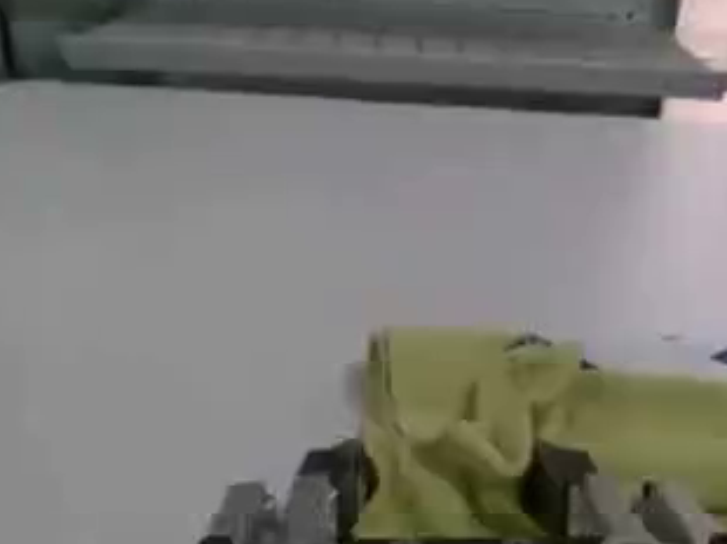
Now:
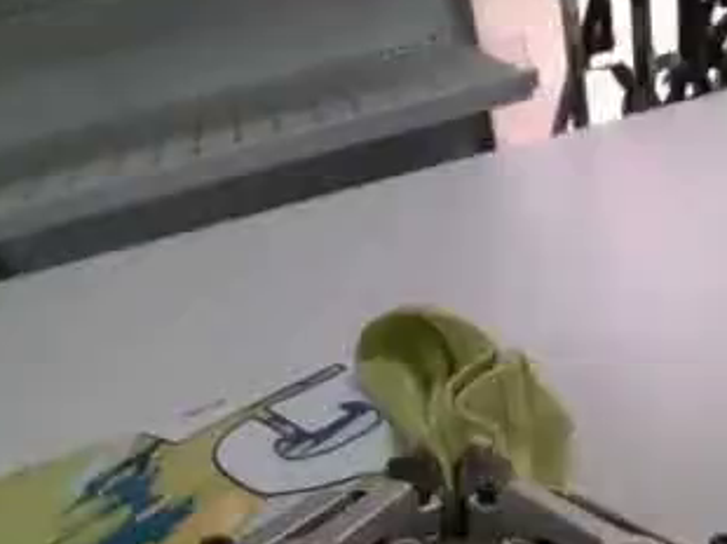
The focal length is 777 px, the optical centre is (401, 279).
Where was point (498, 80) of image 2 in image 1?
[689, 72]
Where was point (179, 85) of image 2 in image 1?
out of view
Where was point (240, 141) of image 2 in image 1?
[420, 51]
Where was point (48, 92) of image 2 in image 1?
out of view
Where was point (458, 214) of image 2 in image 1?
[653, 166]
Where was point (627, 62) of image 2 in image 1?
out of view
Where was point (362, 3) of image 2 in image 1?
out of view
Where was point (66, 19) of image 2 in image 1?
out of view
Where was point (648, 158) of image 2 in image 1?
out of view
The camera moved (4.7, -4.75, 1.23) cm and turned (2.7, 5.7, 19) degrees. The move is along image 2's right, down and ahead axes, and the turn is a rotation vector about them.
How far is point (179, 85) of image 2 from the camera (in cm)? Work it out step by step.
In image 1: out of view, so can't triangulate
Depth by eye ~ 131.0 cm
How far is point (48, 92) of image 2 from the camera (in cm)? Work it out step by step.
In image 1: out of view, so can't triangulate
Depth by eye ~ 126.6 cm
